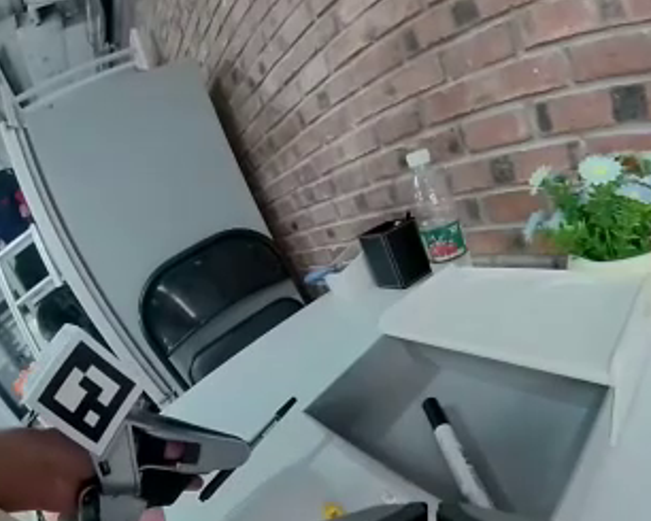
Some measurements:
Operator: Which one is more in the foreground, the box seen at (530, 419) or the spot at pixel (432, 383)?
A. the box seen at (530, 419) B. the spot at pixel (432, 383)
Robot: A
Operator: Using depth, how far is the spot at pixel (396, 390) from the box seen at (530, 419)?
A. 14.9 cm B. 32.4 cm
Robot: A
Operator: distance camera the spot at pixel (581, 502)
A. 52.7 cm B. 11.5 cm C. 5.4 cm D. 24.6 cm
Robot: B
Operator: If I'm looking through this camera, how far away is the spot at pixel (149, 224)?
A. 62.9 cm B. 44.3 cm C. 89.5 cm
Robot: C
